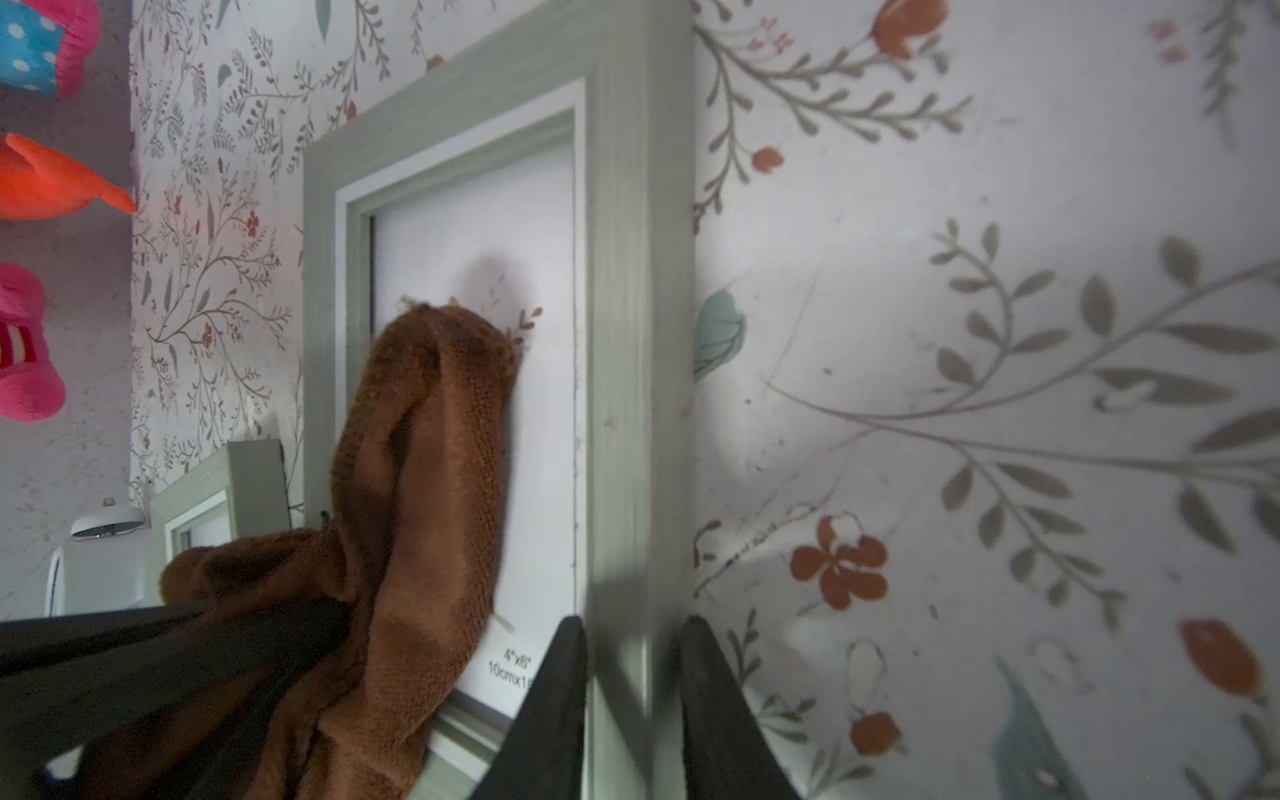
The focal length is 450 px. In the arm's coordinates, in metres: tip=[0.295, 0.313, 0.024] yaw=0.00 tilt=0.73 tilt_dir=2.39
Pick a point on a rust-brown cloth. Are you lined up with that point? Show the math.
Rust-brown cloth: pixel (402, 557)
Spot straight below the gripper: (635, 648)
Offset right in the image ≈ -0.075 m
Offset up in the image ≈ 0.006 m
Image right, in the arm's axes = (cos(yaw), sin(yaw)) = (cos(0.00), sin(0.00)) = (1.000, 0.000)
Image up, in the arm's axes = (-sin(yaw), cos(yaw)) = (0.000, 1.000)
Move = offset right × image right + offset up × image up = -0.075 × (1.000, 0.000) + 0.006 × (0.000, 1.000) = (-0.075, 0.006) m
Target = tip + move = (0.295, 0.313) + (-0.075, 0.006) = (0.220, 0.319) m
Length of the move = √((-0.075)² + 0.006²) = 0.075 m
Lined up (within 0.02 m)? 0.075 ≥ 0.02, so no
